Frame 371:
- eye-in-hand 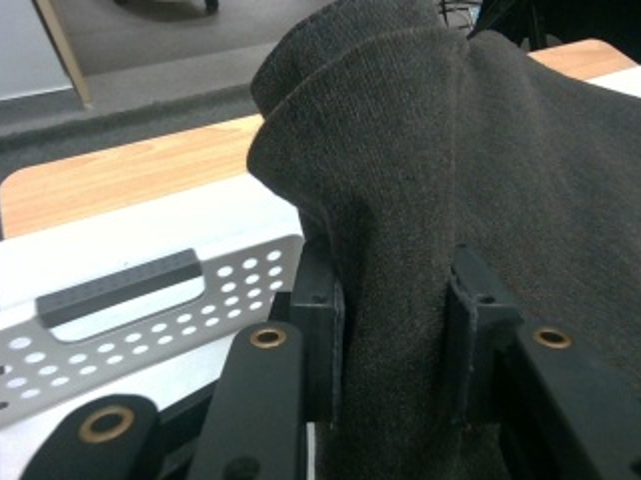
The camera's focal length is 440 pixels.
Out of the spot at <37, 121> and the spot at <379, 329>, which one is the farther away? The spot at <37, 121>.
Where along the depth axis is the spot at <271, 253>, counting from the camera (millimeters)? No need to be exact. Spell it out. Two hundred sixty millimetres.
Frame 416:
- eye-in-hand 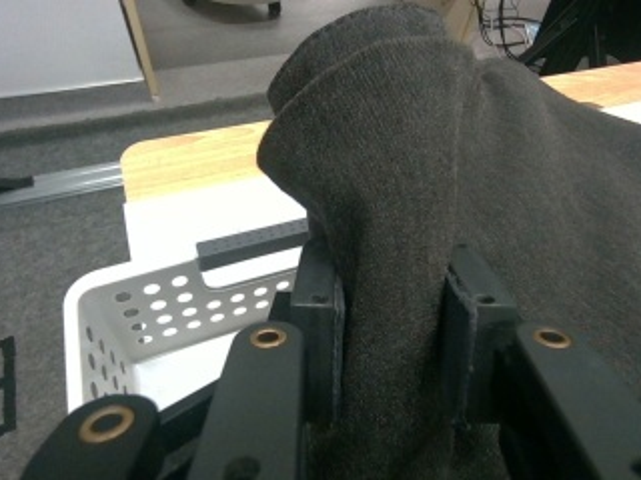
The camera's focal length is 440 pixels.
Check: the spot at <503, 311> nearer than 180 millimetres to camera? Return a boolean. True
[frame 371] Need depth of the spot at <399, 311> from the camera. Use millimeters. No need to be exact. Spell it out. Eighty-four millimetres.
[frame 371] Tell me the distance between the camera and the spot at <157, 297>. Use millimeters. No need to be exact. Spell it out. Two hundred seventy-seven millimetres.
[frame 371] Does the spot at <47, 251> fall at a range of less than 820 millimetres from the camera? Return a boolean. True
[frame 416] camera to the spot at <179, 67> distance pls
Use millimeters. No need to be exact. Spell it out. One thousand five hundred fifty-one millimetres.
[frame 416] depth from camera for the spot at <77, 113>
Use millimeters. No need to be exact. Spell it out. One thousand three hundred sixty-four millimetres.
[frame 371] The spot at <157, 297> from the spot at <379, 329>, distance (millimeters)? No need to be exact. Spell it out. Two hundred twenty-four millimetres.
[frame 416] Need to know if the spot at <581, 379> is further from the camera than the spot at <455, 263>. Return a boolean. False
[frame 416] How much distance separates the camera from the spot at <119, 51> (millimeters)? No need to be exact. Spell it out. One thousand three hundred five millimetres.
